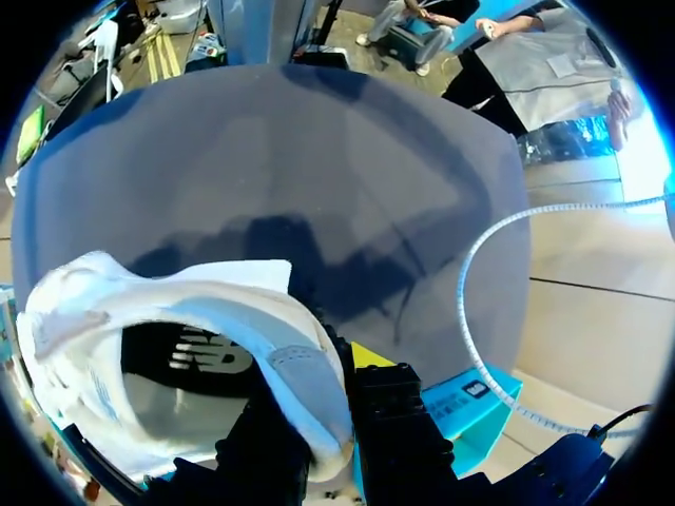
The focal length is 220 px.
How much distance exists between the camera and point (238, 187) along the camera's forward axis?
277 millimetres

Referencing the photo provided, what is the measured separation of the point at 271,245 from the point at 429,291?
277 millimetres

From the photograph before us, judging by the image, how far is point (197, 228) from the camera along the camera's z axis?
0.864ft

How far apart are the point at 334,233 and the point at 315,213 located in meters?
0.039

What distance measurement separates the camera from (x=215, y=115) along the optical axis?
25.5 cm

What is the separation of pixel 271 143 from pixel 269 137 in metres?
0.012

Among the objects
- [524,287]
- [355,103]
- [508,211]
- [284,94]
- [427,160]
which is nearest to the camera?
[284,94]

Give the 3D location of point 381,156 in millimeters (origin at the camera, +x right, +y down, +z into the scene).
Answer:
(74, -167, 333)

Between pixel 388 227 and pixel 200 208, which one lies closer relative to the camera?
pixel 200 208

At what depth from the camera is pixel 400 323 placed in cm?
35.7

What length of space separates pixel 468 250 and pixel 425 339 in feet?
0.654

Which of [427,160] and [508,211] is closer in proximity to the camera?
[427,160]

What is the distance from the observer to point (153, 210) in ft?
0.787

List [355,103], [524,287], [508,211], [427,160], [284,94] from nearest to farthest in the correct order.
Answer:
[284,94] < [355,103] < [427,160] < [508,211] < [524,287]

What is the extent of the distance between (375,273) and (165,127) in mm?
423

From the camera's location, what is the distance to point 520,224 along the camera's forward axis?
1.523ft

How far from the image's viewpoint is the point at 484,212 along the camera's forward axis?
1.345 ft

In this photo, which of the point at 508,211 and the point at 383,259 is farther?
the point at 508,211

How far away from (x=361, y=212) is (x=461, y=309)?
285 millimetres

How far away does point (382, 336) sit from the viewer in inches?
13.71

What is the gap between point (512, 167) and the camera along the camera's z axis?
45.2cm

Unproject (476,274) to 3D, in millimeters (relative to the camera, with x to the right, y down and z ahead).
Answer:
(299, 35, 408)

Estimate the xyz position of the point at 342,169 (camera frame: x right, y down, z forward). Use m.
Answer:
(0.010, -0.134, 0.316)
